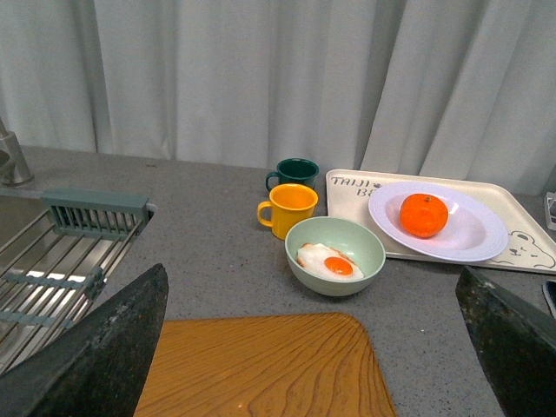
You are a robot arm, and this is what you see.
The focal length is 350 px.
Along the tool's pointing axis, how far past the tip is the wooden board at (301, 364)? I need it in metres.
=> 0.160 m
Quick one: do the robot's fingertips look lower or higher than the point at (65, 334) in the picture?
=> higher
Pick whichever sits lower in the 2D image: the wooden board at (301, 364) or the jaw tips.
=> the wooden board at (301, 364)
